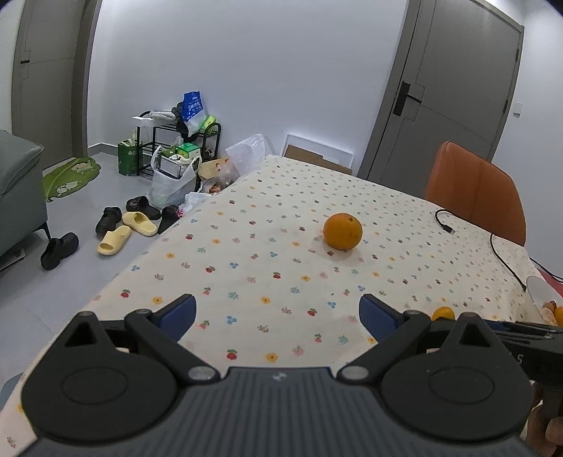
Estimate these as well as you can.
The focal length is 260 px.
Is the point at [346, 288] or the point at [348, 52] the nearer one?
Weighing the point at [346, 288] against the point at [348, 52] for camera distance, the nearer is the point at [346, 288].
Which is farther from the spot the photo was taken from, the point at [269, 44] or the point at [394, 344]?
Comparing the point at [394, 344] and the point at [269, 44], the more distant object is the point at [269, 44].
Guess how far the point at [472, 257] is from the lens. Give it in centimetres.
The estimated depth of the point at [472, 257] from the camera is 34.5 cm.
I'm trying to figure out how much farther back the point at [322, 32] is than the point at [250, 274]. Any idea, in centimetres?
The depth offset of the point at [322, 32] relative to the point at [250, 274] is 103.6 cm.
